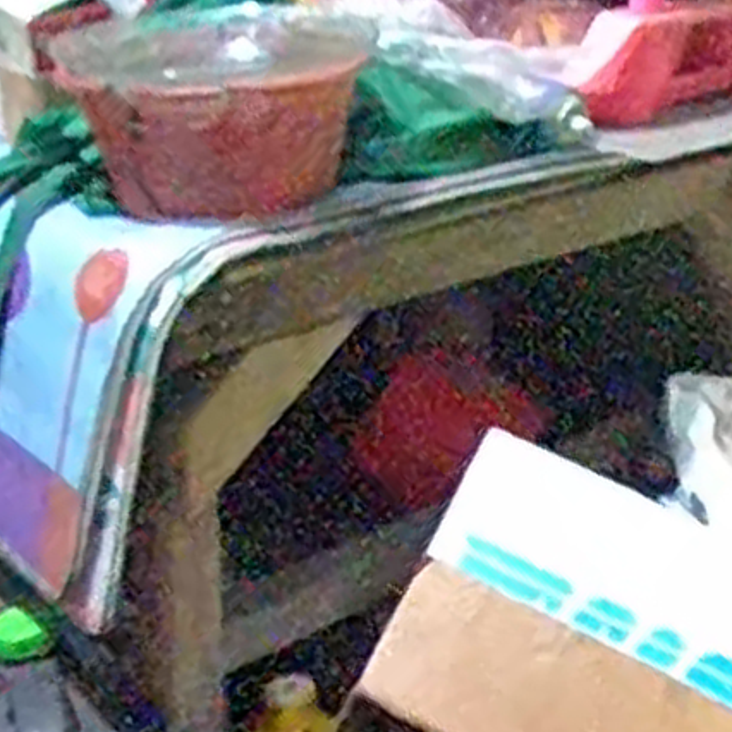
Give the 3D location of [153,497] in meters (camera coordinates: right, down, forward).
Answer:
(-0.134, 0.083, 0.801)

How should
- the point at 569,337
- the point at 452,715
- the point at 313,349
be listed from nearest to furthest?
the point at 452,715
the point at 313,349
the point at 569,337

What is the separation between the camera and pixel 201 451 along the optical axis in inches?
31.83

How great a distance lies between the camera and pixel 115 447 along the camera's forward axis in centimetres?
77.4

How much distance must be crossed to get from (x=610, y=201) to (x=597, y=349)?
14.6cm

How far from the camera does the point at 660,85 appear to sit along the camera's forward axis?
970 mm

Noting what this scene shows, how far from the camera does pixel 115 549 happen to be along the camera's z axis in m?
0.797

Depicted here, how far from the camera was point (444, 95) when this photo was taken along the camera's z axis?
2.981 ft

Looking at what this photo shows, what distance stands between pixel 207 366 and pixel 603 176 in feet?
1.232

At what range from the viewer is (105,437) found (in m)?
0.782

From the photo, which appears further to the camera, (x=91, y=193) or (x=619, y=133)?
(x=619, y=133)

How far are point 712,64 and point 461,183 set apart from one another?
0.899 feet

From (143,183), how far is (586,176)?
351 millimetres

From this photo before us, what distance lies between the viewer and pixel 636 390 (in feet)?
3.691

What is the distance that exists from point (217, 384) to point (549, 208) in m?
0.315

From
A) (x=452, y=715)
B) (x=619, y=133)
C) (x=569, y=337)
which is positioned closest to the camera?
(x=452, y=715)

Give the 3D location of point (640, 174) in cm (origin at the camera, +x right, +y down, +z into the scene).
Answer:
(22.5, -15.7, 99.9)

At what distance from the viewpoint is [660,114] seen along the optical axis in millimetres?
989

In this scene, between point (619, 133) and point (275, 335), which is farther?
point (619, 133)

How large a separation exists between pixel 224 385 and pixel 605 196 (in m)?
0.377

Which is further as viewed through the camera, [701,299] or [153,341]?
[701,299]

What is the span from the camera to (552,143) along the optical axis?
0.907 metres

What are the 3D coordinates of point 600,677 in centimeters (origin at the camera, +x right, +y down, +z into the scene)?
(14.0, 18.5, 73.9)
